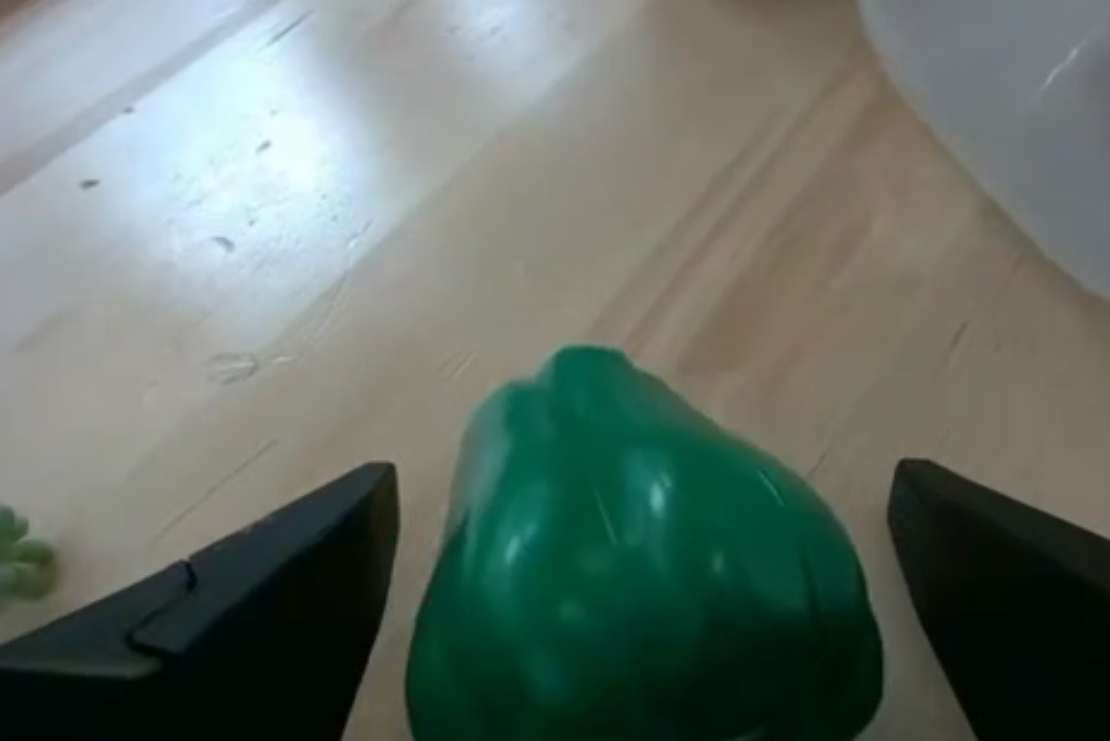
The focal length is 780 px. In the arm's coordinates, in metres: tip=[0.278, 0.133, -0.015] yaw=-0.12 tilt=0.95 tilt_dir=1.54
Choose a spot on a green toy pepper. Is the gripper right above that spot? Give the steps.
Green toy pepper: pixel (641, 579)
Where the gripper would land: (661, 504)
Error right in the image: about -0.001 m
Error up in the image: about -0.022 m
Image right, in the arm's axes = (cos(yaw), sin(yaw)) = (cos(-0.12), sin(-0.12)) = (0.993, -0.120)
Image up, in the arm's axes = (-sin(yaw), cos(yaw)) = (0.120, 0.993)
Move = error right * image right + error up * image up = -0.001 * (0.993, -0.120) + (-0.022) * (0.120, 0.993) = (-0.004, -0.022) m
Goal = tip + move = (0.278, 0.133) + (-0.004, -0.022) = (0.274, 0.111) m
Length of the move = sqrt((-0.004)^2 + (-0.022)^2) = 0.022 m
Lined up (within 0.02 m)? 0.022 >= 0.02, so no
